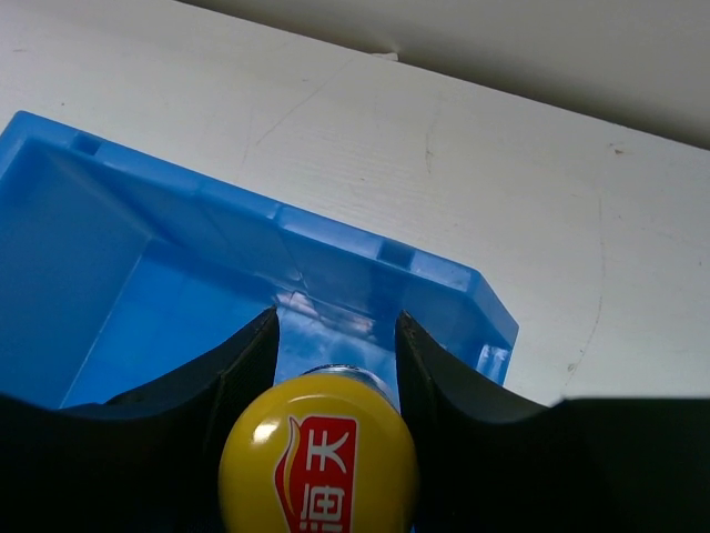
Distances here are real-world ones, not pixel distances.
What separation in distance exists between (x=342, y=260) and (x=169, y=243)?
6.01 inches

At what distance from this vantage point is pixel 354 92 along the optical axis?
31.6 cm

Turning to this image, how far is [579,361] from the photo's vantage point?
263 mm

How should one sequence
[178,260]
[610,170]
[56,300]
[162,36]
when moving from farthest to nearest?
[162,36] → [610,170] → [178,260] → [56,300]

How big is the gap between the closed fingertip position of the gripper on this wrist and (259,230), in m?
0.058

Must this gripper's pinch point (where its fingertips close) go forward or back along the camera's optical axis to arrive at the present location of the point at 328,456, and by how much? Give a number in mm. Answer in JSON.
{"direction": "back", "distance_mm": 75}

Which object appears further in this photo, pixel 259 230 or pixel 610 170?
pixel 610 170

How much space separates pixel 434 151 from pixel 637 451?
29.0cm

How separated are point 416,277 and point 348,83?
0.211 metres

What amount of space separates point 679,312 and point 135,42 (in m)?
0.427

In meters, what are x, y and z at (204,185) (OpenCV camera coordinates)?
(-0.060, -0.035, 0.172)

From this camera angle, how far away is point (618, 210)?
0.291 m

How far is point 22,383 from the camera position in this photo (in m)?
0.220

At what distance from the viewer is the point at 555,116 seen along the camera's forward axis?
311 mm

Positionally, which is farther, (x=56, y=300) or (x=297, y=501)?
(x=56, y=300)

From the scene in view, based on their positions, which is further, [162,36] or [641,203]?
[162,36]

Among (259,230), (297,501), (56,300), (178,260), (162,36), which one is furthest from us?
(162,36)

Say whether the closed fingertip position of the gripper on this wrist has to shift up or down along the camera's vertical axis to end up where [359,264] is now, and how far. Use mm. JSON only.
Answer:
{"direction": "up", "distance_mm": 20}

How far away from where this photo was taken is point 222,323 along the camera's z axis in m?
0.267

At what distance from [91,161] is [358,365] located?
0.172 metres

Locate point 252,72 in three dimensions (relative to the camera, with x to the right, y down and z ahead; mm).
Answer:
(-77, -149, 321)

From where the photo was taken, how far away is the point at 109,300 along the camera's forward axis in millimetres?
264

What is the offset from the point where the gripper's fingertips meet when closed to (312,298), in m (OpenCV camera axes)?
(-0.020, -0.001, 0.116)

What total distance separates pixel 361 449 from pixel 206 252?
0.212 metres

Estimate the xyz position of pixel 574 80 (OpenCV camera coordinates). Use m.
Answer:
(0.154, -0.136, 0.303)

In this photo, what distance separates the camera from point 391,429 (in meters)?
0.077

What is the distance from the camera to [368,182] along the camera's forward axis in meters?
0.296
